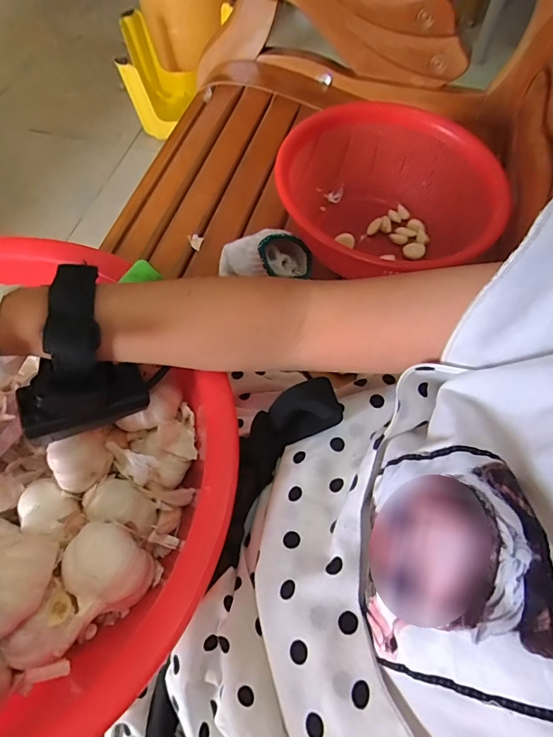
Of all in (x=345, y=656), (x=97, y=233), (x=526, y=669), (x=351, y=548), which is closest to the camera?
(x=526, y=669)

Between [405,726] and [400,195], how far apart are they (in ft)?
2.02

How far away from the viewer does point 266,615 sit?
0.21m

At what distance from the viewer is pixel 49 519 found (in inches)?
10.66

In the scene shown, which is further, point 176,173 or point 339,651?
point 176,173

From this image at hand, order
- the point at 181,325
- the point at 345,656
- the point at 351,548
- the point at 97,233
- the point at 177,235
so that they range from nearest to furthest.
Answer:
the point at 345,656, the point at 351,548, the point at 181,325, the point at 177,235, the point at 97,233

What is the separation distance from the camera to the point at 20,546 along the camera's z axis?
240 millimetres

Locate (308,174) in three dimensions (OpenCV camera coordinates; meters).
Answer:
(0.042, -0.260, 0.581)

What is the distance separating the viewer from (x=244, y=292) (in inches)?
9.62

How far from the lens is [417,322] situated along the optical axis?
0.709ft

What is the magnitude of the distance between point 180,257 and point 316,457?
38.3cm

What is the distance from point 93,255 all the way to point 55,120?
112.1 cm

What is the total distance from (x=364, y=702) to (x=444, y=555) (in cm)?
7.0

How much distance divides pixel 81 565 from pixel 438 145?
619 millimetres

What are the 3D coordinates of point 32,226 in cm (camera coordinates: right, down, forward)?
(-59.2, -34.5, 104.6)

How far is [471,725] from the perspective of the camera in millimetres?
135

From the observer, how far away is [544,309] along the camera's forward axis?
0.18 meters

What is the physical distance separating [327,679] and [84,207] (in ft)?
3.60

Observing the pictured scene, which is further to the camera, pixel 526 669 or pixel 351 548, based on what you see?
pixel 351 548

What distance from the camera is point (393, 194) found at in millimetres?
628

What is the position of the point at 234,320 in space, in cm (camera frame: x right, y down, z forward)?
(-2.4, -2.7, 24.5)

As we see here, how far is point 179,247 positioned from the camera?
55.7 cm

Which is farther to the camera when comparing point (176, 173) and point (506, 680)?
point (176, 173)
